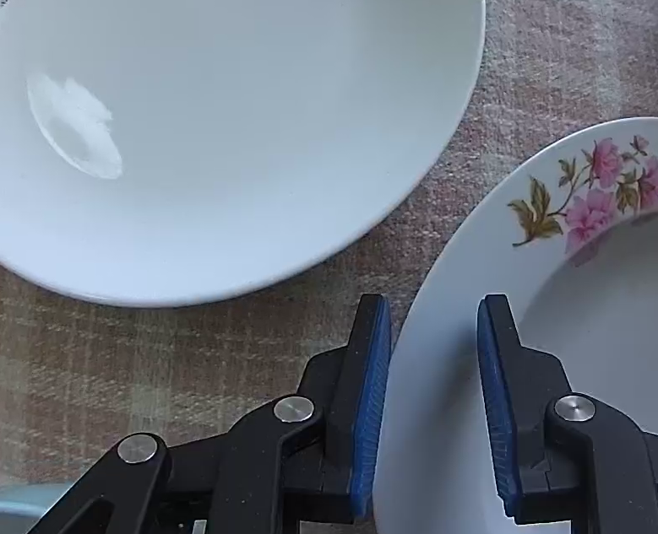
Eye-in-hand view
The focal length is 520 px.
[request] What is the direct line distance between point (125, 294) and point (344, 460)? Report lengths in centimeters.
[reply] 6.3
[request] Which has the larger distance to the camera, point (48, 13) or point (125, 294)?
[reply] point (48, 13)
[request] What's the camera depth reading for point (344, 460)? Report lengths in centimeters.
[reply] 7.8
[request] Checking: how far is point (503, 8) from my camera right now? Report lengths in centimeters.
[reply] 16.2
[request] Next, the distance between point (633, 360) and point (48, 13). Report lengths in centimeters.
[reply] 22.6
